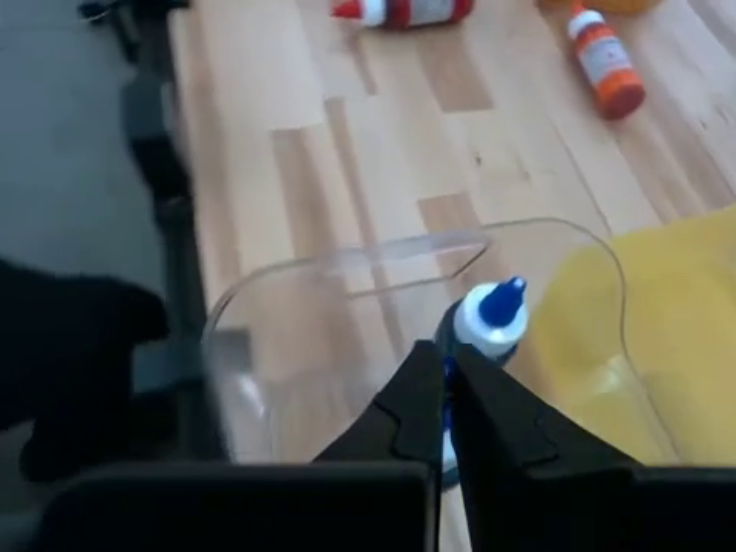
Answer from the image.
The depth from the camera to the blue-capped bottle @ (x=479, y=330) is 19 centimeters.
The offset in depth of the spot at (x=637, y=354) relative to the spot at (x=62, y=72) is -117 centimeters.
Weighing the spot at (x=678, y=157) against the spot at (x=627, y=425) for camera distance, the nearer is the spot at (x=627, y=425).
